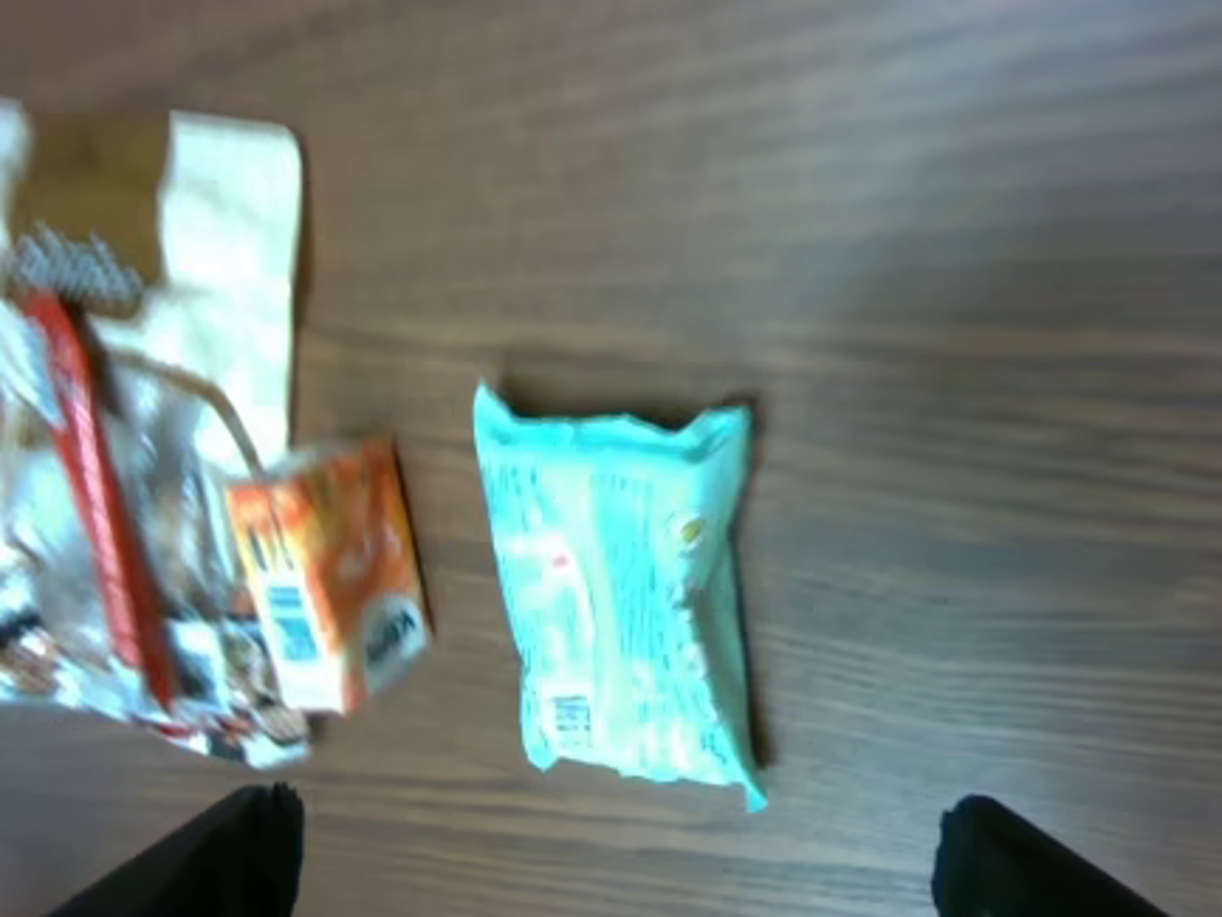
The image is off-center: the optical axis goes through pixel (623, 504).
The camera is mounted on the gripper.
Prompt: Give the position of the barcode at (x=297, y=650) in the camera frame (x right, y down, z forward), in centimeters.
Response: [-9.6, 4.3, 26.8]

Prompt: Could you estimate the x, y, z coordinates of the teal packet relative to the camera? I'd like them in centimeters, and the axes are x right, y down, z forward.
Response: [-0.3, -0.4, 24.0]

